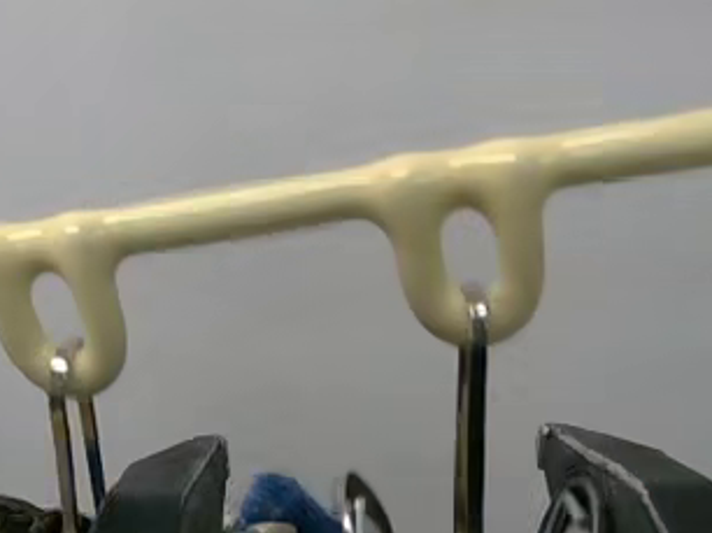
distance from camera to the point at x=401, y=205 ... 10.2 centimetres.
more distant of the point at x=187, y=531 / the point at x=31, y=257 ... The point at x=31, y=257.
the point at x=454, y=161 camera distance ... 10.1 centimetres.
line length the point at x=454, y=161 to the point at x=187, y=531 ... 4.9 centimetres.
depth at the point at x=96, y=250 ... 10.9 centimetres.
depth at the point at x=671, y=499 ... 7.9 centimetres.
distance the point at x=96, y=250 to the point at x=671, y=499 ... 7.0 centimetres.
